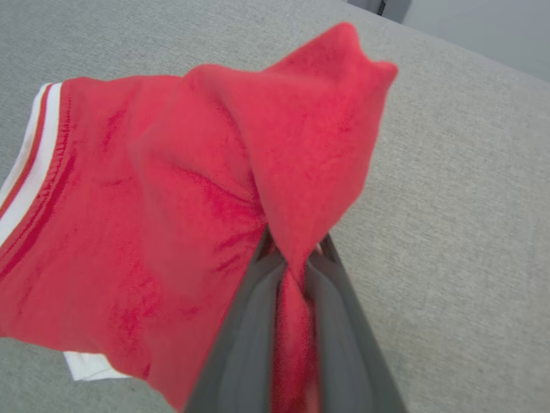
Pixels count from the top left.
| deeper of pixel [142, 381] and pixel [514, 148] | pixel [514, 148] |
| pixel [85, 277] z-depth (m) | 0.16 |
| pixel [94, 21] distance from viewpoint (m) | 0.24 |
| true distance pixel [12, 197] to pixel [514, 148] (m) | 0.34 |
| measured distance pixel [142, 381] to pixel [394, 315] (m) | 0.14 |
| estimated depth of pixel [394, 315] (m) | 0.16 |
